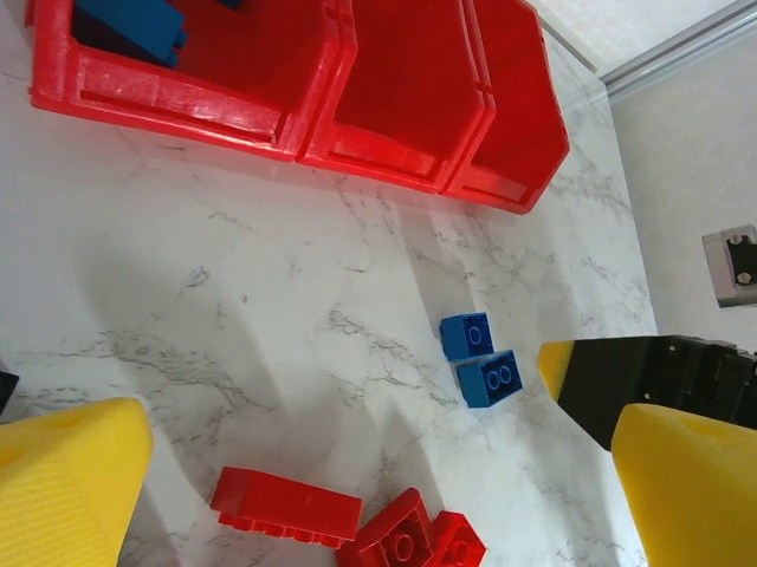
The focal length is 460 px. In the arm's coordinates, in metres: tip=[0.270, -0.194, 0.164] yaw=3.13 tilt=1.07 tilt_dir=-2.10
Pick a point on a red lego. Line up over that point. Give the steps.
Red lego: pixel (256, 501)
Where the gripper would land: (150, 433)
Error right in the image: about 0.038 m
Error up in the image: about -0.027 m
Image right, in the arm's axes = (cos(yaw), sin(yaw)) = (cos(3.13), sin(3.13)) = (-1.000, 0.012)
Image up, in the arm's axes = (-sin(yaw), cos(yaw)) = (-0.012, -1.000)
Move = error right * image right + error up * image up = 0.038 * (-1.000, 0.012) + (-0.027) * (-0.012, -1.000) = (-0.038, 0.027) m
New position = tip + move = (0.270, -0.194) + (-0.038, 0.027) = (0.232, -0.167) m
Distance to move = sqrt((-0.038)^2 + 0.027^2) = 0.047 m
Lined up before the move (within 0.02 m)? 0.047 >= 0.02, so no
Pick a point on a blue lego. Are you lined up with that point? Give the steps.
Blue lego: pixel (490, 378)
Where the gripper would land: (150, 433)
Error right in the image: about 0.227 m
Error up in the image: about 0.047 m
Image right, in the arm's axes = (cos(yaw), sin(yaw)) = (cos(3.13), sin(3.13)) = (-1.000, 0.012)
Image up, in the arm's axes = (-sin(yaw), cos(yaw)) = (-0.012, -1.000)
Move = error right * image right + error up * image up = 0.227 * (-1.000, 0.012) + 0.047 * (-0.012, -1.000) = (-0.228, -0.044) m
New position = tip + move = (0.270, -0.194) + (-0.228, -0.044) = (0.042, -0.238) m
Distance to move = sqrt((-0.228)^2 + (-0.044)^2) = 0.232 m
Lined up (within 0.02 m)? 0.232 >= 0.02, so no
